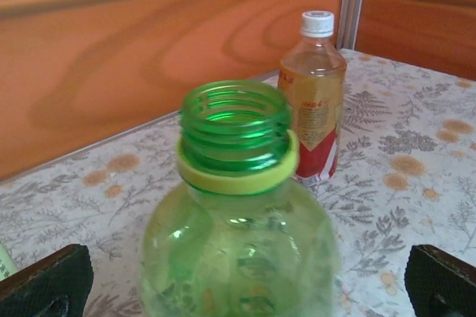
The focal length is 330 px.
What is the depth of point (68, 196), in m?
0.375
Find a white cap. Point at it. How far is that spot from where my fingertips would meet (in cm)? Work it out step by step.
Where the fingertips would meet: pixel (248, 261), depth ≈ 9.6 cm
White cap: pixel (318, 22), depth ≈ 29.3 cm
Forward = object depth - fingertip depth = 29.3 - 9.6 = 19.7 cm
Right of the fingertips ≈ 6.6 cm
Down from the fingertips ≈ -14.6 cm
Distance = √(forward² + right² + down²) = √(19.7² + 6.6² + (-14.6)²) = 25.4 cm
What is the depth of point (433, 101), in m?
0.553
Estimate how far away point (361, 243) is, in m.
0.312
